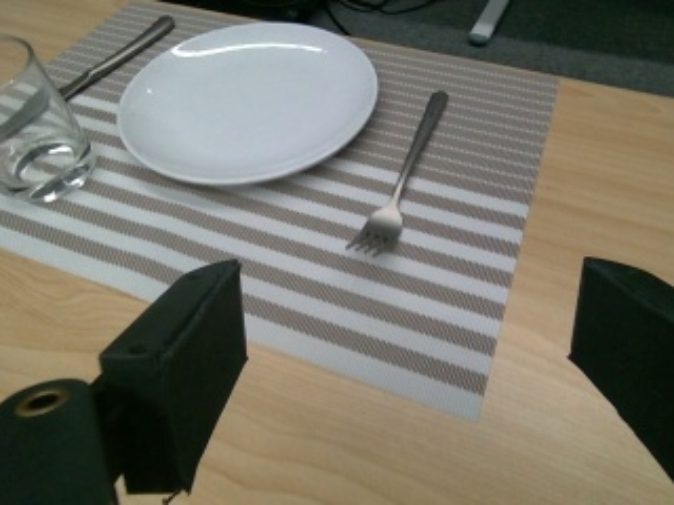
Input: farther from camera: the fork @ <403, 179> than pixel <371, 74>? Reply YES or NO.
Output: NO
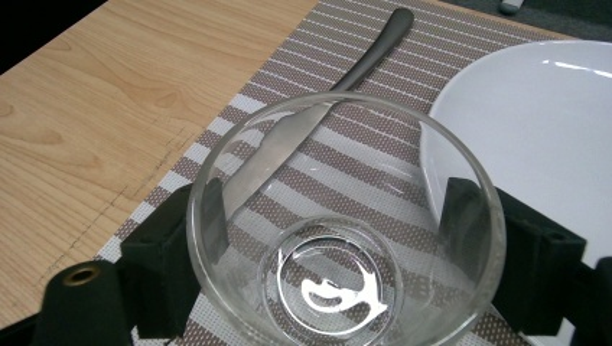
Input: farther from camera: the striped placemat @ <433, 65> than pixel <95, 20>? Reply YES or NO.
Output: NO
